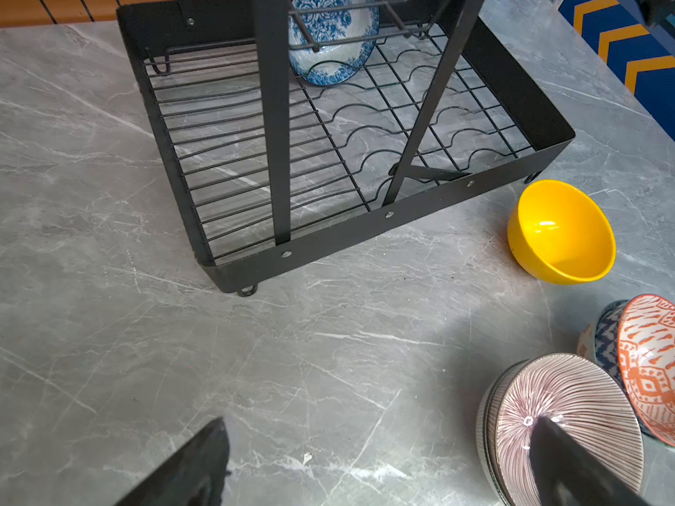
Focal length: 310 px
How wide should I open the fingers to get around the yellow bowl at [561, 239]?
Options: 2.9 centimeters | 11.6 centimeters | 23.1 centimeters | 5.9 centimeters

11.6 centimeters

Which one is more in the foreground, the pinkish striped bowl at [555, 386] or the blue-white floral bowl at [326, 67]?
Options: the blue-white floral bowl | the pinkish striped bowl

the pinkish striped bowl

